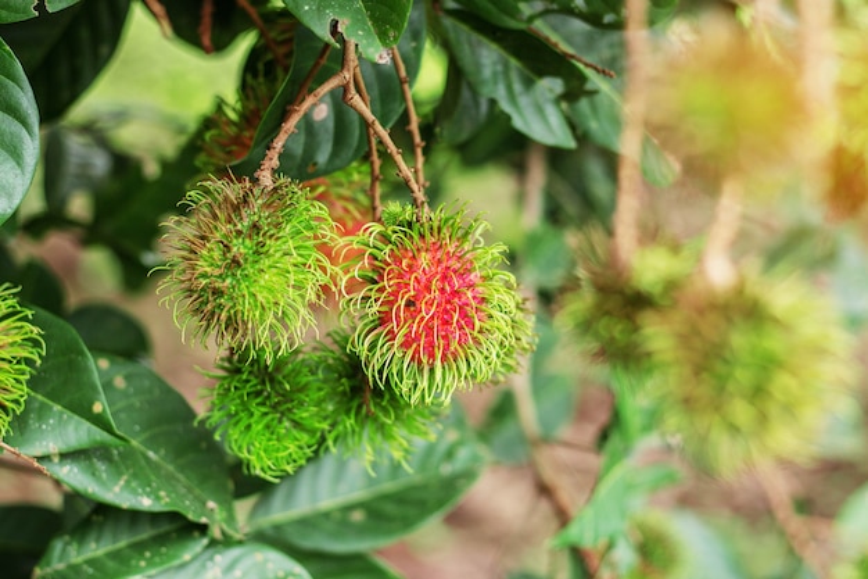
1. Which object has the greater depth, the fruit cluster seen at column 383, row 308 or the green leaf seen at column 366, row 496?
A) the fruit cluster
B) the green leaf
B
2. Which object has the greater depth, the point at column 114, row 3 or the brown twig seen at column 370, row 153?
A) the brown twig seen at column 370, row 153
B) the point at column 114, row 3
B
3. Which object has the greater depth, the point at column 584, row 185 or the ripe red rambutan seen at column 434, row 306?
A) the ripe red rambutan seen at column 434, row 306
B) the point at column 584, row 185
B
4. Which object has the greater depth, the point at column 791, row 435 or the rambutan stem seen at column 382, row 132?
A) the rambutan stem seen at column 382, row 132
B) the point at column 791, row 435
B
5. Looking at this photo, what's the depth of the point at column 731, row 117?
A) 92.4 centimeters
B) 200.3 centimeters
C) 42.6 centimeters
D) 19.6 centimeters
C
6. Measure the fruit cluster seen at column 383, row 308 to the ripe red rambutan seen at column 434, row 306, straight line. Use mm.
15 millimeters
